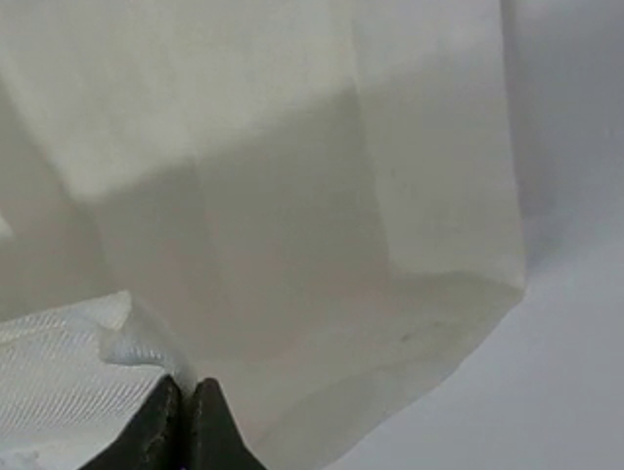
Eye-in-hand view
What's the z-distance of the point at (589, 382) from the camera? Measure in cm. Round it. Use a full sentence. From the viewpoint of this photo, the point at (589, 382) is 31 cm away.
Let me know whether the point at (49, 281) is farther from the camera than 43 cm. No
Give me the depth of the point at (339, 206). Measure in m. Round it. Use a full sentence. Along the camera's viewing axis, the point at (339, 206) is 0.29 m out.
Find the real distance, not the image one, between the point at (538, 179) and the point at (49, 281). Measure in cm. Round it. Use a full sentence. The estimated distance from the point at (49, 281) to the point at (538, 179) is 20 cm.
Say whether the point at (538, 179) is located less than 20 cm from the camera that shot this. No
